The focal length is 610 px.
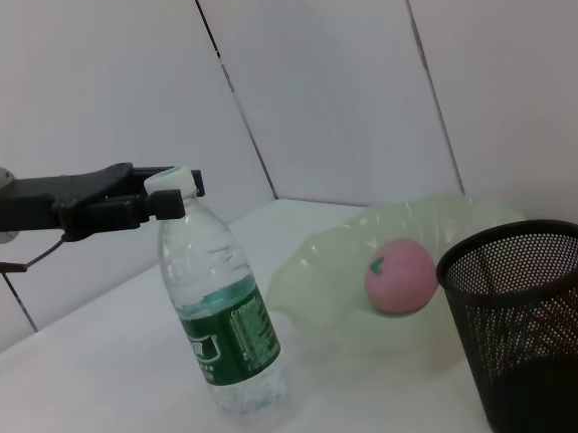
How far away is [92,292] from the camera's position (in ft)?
2.78

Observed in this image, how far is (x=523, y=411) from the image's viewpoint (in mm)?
327

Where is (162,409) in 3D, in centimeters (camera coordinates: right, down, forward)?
(-10.6, 16.3, 51.8)

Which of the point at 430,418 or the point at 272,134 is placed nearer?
the point at 430,418

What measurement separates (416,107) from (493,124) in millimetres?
91

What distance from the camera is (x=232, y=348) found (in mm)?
409

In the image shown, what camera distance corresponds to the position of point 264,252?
2.530 ft

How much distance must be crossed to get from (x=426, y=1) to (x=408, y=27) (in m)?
0.04

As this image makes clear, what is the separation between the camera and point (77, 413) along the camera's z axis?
0.57 metres

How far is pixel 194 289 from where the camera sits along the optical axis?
40.1 cm

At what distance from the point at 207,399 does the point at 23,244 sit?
1.372 feet

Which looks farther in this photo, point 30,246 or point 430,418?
point 30,246

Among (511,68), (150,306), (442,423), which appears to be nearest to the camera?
(442,423)

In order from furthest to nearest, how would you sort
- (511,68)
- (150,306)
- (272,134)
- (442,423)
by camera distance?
(272,134), (150,306), (511,68), (442,423)

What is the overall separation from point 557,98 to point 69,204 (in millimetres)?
384

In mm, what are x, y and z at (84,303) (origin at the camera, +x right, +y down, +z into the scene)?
(-279, 120, 843)

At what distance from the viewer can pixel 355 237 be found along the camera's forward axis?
1.911 feet

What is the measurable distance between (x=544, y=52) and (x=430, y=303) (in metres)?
0.23

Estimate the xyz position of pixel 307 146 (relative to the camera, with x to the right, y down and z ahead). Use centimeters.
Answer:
(2.5, -9.5, 82.2)

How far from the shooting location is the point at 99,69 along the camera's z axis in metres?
0.81

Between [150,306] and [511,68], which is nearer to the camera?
[511,68]

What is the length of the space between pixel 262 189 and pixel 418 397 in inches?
22.81

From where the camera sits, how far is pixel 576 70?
47.4 centimetres
